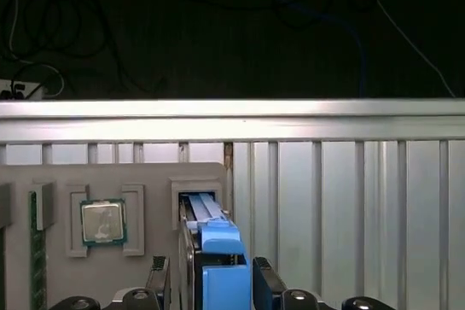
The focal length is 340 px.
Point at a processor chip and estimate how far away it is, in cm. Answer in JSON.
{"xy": [103, 223], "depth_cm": 27.5}
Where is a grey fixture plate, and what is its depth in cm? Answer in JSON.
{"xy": [148, 178], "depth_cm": 28.8}
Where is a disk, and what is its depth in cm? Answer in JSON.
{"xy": [225, 294], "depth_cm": 13.9}
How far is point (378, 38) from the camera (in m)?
1.140
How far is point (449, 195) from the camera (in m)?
0.306
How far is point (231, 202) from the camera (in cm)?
30.3
